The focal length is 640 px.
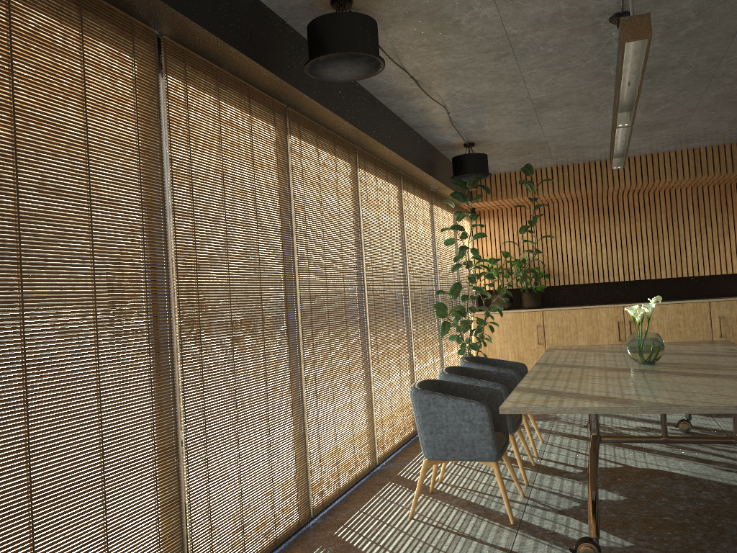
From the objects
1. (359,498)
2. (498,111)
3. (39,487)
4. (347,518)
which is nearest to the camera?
(39,487)

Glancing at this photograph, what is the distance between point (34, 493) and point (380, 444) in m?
4.02

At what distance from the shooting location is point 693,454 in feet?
19.0

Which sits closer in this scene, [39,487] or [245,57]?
[39,487]

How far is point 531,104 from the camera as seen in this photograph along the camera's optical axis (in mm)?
6561

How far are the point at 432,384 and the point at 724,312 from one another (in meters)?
6.65

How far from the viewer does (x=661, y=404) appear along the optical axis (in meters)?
3.43

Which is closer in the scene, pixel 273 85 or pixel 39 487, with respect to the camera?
pixel 39 487

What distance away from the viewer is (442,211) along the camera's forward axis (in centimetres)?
939

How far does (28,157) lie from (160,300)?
0.96 metres

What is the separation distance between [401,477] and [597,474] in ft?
7.26

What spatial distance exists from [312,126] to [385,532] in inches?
123

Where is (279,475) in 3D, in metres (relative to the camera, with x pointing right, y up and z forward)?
(-0.59, -1.32, 4.24)

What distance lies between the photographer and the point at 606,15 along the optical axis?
4529mm

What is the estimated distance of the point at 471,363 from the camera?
6.30 m

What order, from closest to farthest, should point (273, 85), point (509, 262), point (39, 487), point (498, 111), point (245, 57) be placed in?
point (39, 487)
point (245, 57)
point (273, 85)
point (498, 111)
point (509, 262)

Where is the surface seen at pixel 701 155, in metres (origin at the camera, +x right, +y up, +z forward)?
(4.83, 1.76, 9.27)

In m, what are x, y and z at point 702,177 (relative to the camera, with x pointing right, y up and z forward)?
(4.87, 1.44, 9.30)

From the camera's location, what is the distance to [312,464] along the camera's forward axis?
186 inches

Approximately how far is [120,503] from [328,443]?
232 cm

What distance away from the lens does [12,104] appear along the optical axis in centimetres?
248

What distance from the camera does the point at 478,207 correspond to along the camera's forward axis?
11047 millimetres

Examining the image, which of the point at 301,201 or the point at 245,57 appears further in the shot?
the point at 301,201
